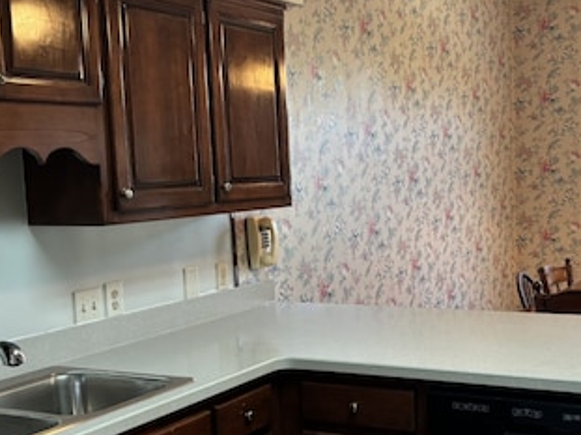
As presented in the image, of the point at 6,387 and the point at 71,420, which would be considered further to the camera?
the point at 6,387

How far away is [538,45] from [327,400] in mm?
4620

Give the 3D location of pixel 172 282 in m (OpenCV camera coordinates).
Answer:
(-0.41, 0.23, 3.19)

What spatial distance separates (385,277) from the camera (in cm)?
471

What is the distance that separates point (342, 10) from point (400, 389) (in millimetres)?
2398

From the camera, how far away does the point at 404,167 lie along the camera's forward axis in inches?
195

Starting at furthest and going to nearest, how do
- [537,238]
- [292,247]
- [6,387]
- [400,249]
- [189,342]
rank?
[537,238]
[400,249]
[292,247]
[189,342]
[6,387]

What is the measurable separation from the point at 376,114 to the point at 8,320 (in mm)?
2557

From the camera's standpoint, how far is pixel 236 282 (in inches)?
138

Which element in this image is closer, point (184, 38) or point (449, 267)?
point (184, 38)

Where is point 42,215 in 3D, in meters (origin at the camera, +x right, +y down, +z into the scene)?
(-0.70, 0.00, 2.64)

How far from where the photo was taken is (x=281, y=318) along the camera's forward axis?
3265 mm

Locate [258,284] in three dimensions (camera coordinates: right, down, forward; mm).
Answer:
(-124, 271, 3598)

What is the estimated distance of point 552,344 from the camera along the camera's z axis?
8.46ft

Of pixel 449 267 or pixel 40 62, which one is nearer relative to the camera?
pixel 40 62

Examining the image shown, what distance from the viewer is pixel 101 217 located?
8.34 ft

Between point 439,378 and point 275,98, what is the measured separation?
1.26 meters

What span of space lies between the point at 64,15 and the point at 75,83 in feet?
0.56

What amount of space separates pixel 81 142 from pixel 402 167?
2.75 m

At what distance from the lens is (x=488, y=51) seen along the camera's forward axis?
20.2ft

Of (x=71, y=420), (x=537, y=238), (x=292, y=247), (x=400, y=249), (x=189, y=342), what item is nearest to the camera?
(x=71, y=420)

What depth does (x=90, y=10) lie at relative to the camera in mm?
2484

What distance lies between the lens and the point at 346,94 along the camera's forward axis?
4391 millimetres
